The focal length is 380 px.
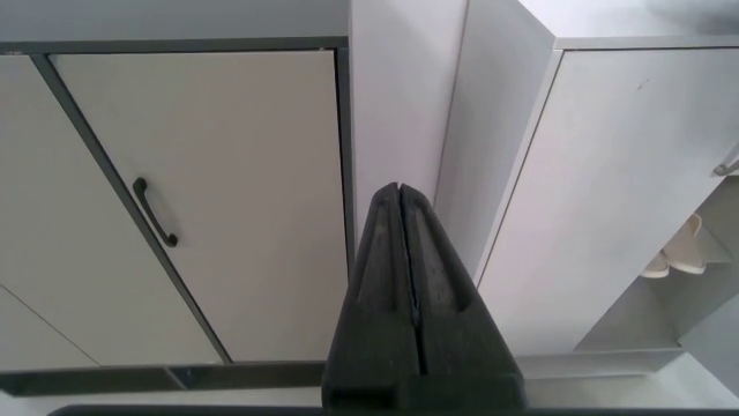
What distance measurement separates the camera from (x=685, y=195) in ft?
1.423

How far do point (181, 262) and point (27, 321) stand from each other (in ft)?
1.186

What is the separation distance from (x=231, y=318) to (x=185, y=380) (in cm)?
36.1

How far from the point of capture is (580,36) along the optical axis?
0.947ft

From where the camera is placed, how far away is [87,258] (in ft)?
1.632

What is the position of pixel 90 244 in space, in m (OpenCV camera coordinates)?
(-0.345, 0.039, 0.477)

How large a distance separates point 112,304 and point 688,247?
96.5 centimetres

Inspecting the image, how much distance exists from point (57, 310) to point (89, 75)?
0.463 metres

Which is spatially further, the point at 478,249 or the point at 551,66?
the point at 478,249

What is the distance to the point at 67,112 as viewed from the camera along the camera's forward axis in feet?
1.114

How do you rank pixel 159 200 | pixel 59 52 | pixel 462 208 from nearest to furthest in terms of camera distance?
1. pixel 59 52
2. pixel 159 200
3. pixel 462 208

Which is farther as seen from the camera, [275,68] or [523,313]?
[523,313]

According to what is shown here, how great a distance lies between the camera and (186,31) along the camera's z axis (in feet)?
0.958

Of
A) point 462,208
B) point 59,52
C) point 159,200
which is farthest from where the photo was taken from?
point 462,208

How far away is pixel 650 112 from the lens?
13.44 inches

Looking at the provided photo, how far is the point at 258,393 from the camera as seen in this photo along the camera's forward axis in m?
0.853

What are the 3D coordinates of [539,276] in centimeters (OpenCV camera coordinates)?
(24.4, 9.0, 54.3)

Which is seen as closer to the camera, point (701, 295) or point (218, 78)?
point (218, 78)

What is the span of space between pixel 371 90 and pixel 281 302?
36.3 cm

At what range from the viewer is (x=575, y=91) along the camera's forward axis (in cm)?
32.3

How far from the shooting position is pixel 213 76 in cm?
31.4

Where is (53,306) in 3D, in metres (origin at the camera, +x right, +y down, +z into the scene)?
(-0.485, 0.145, 0.592)

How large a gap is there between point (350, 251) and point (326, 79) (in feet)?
0.780
